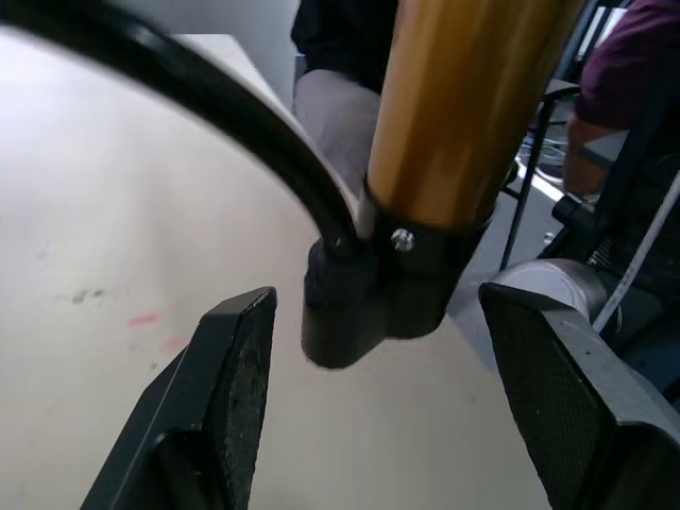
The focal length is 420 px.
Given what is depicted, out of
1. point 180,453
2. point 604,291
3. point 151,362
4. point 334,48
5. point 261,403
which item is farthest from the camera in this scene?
point 334,48

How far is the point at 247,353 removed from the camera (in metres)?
0.071

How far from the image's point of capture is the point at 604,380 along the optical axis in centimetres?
6.1

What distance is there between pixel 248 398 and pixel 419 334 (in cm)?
4.0

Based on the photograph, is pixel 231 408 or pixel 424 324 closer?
pixel 231 408

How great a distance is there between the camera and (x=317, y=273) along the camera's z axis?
0.256 ft

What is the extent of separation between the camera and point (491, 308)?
0.313ft

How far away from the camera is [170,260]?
7.50 inches

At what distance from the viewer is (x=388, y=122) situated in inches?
2.75

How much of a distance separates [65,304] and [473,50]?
0.571 ft

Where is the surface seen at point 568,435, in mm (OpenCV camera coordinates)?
(36, 28, 64)

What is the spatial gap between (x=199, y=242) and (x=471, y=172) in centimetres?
16.1

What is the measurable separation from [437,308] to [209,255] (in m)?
0.136

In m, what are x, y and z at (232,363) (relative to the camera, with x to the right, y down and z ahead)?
(-0.017, 0.017, 0.065)

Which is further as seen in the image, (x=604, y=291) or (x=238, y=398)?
(x=604, y=291)

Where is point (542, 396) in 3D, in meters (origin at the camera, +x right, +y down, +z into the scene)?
(0.035, 0.025, 0.072)

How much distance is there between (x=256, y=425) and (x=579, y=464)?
0.053 meters

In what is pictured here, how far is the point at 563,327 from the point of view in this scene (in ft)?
0.234

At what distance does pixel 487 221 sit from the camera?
0.079m

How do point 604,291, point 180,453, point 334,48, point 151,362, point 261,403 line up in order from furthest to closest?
point 334,48 > point 604,291 > point 151,362 > point 261,403 > point 180,453

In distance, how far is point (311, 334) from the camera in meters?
0.087

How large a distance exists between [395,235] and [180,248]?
148mm

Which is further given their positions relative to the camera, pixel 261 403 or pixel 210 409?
pixel 261 403
